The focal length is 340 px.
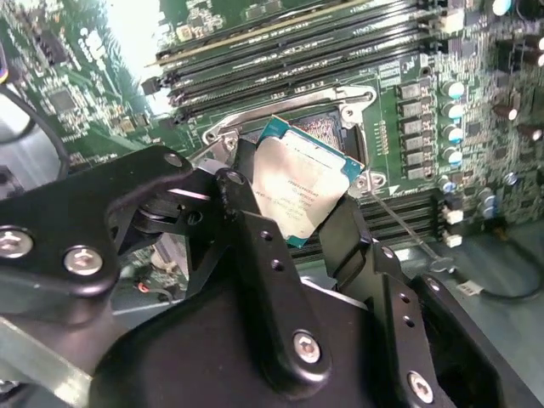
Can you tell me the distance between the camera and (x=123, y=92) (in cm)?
18.9

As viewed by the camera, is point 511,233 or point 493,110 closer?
point 493,110

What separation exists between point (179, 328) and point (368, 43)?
0.546 ft

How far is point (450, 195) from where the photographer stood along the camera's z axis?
0.213m

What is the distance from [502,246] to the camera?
0.743 ft

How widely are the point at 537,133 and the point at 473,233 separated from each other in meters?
0.081

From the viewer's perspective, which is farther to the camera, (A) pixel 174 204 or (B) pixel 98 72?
(B) pixel 98 72

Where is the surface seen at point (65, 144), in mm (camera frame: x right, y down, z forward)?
(-127, -35, 207)

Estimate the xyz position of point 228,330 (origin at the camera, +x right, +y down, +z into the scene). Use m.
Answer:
(-0.009, 0.026, 0.068)

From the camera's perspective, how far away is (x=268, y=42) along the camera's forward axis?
0.173m

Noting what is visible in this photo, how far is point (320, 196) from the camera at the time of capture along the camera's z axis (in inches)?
5.93

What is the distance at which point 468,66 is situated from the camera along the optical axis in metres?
0.179

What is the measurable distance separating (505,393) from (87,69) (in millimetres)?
222

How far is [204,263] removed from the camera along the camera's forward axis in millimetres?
102

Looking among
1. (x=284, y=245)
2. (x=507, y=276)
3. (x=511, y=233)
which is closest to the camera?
(x=284, y=245)

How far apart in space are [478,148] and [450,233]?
5.6 centimetres

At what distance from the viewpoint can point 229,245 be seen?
91 millimetres

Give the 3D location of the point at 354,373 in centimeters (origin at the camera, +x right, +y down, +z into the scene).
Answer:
(1.8, 3.8, 7.3)

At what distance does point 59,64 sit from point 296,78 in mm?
129

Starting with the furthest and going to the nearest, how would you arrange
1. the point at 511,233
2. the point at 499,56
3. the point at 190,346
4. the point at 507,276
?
1. the point at 511,233
2. the point at 507,276
3. the point at 499,56
4. the point at 190,346

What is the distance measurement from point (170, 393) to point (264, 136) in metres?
0.104

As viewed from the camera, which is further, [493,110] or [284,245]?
[493,110]

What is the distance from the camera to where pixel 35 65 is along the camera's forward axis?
0.181 metres
